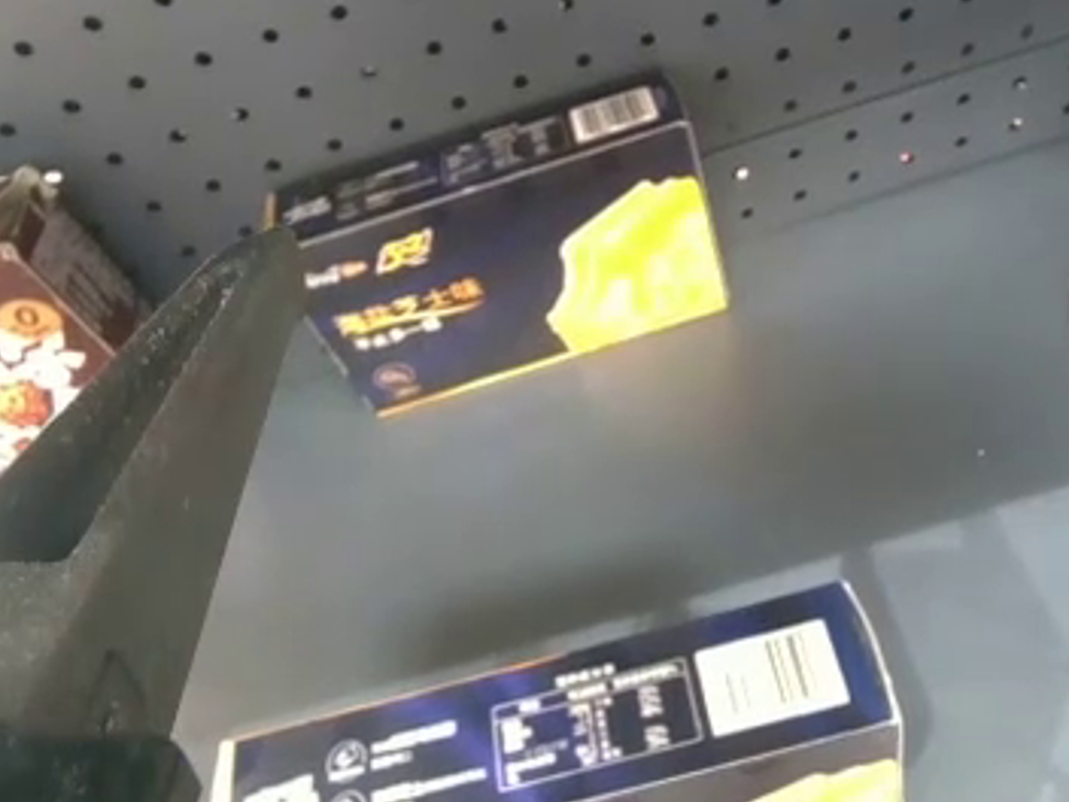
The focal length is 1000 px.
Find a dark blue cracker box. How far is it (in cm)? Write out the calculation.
Position in the image: (706, 730)
Edges: (344, 710), (897, 710)
Size in the image = 897 − 344 = 553 px
True size ≈ 13.3 cm
Depth = focal length × true size / size in the image = 1000 × 13.3 / 553 = 24.1 cm
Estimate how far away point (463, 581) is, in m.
0.380
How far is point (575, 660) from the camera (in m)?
0.241
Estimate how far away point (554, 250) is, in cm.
38.9
